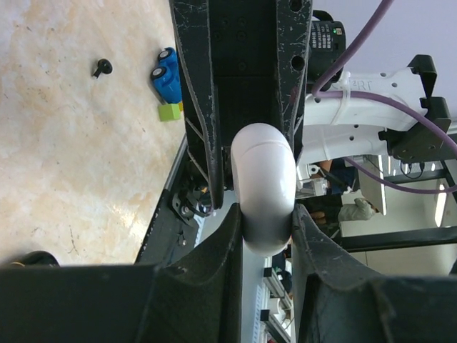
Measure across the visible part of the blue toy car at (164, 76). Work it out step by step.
Real size ≈ 9.2 cm
Edge pixels: (162, 51), (167, 103)
Size in the image = sqrt((167 - 162)^2 + (103 - 51)^2) = 52 px
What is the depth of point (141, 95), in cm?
46.3
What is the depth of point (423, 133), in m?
0.373
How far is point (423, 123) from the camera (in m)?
0.348
